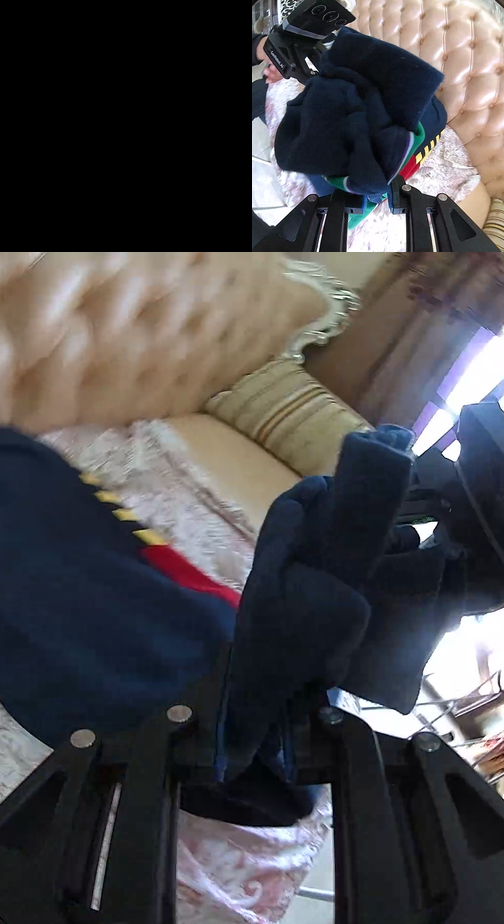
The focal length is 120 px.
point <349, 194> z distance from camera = 6.9 centimetres
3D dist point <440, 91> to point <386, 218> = 50.7 centimetres
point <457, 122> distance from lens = 44.3 centimetres
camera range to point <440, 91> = 46.1 centimetres
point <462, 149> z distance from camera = 38.5 centimetres
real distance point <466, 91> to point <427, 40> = 27.2 centimetres
